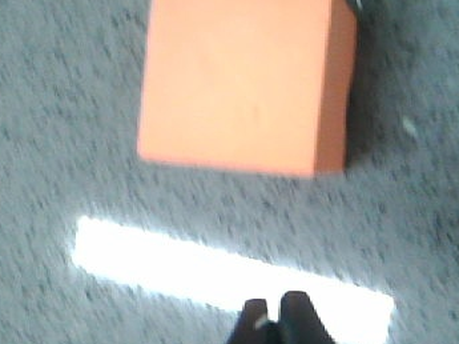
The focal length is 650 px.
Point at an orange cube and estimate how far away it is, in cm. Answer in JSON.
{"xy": [249, 54], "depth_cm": 20.5}
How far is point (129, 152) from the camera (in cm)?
28.0
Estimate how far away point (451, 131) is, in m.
0.25
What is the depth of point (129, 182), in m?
0.28
